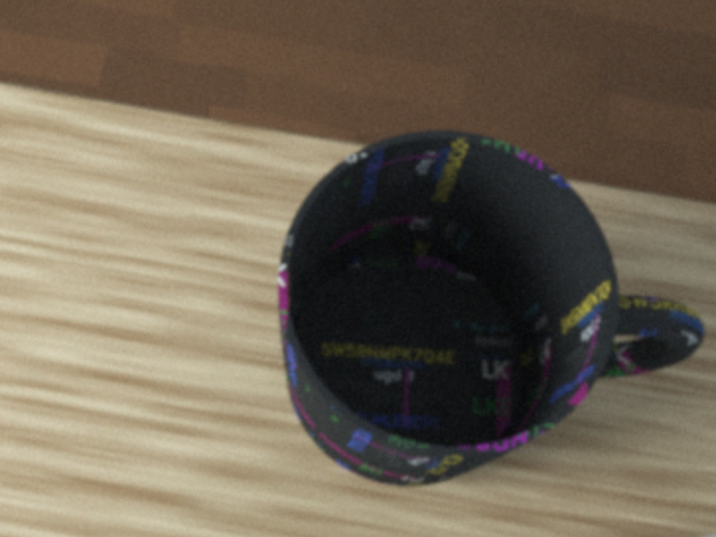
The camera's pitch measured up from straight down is 20 degrees.
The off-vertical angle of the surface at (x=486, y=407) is 90 degrees.
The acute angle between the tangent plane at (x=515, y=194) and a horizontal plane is 88 degrees.
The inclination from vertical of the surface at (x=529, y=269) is 2 degrees.
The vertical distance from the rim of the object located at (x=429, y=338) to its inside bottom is 2.9 in.
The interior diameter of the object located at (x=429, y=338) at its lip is 3.0 in.
